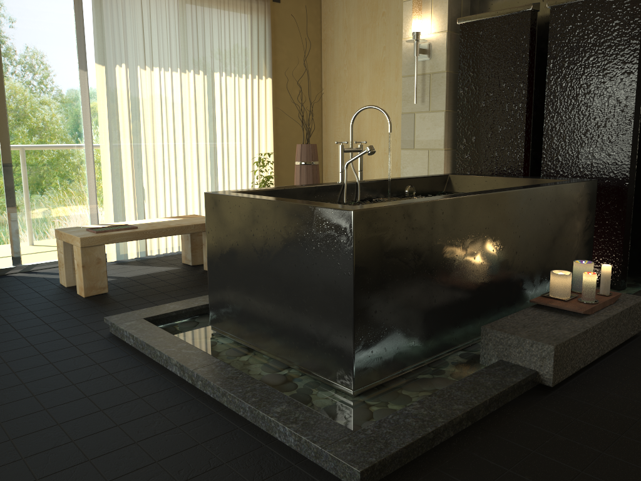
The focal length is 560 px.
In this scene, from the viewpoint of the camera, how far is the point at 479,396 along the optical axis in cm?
202

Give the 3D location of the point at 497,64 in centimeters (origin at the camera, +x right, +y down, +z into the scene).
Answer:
(132, -124, 413)

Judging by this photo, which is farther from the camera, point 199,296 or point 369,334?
point 199,296

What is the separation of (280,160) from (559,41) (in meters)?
2.91

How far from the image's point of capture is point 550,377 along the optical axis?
7.19 ft

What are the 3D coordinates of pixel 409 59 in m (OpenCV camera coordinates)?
(0.75, -1.47, 4.71)

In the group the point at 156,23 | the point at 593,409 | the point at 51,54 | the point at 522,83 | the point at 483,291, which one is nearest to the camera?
the point at 593,409

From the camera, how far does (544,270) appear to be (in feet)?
10.1

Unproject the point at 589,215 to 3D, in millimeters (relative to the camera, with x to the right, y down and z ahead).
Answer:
(1647, -100, 3400)

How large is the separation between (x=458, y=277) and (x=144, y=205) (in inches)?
124

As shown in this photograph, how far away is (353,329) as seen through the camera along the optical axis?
2.10 m

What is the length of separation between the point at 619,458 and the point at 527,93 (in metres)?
2.86

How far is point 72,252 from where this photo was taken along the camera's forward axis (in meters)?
3.91

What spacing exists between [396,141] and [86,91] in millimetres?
2778

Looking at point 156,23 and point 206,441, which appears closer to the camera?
point 206,441

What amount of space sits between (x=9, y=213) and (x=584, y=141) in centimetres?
424

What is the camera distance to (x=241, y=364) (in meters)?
2.50

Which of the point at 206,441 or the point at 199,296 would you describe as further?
the point at 199,296

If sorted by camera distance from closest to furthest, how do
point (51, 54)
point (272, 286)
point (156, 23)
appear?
point (272, 286) < point (51, 54) < point (156, 23)

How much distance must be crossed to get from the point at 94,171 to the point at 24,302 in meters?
1.49

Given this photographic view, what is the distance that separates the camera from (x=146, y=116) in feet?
15.4

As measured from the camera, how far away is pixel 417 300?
2343 millimetres

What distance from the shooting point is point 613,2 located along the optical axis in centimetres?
349
